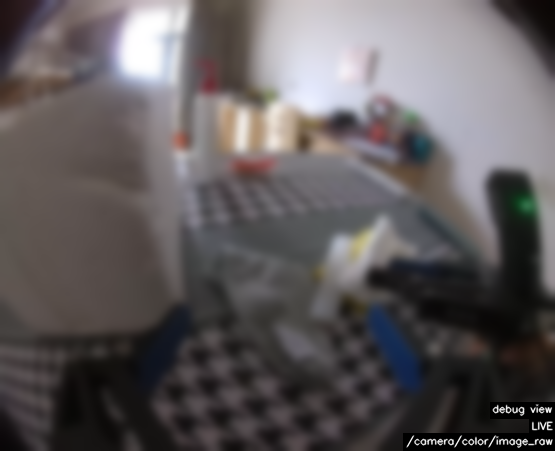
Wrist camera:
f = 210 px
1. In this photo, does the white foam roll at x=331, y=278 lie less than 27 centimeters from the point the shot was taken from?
Yep.
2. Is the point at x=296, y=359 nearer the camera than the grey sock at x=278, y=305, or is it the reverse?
point at x=296, y=359
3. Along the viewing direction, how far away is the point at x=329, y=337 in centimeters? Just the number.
15
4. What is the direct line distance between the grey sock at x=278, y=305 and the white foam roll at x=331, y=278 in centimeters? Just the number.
6
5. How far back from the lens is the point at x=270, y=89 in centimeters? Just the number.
217
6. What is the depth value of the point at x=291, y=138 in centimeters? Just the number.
103
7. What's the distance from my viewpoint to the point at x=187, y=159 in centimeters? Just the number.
41
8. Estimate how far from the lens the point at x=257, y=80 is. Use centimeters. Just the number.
246
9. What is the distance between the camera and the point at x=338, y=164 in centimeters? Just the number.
50
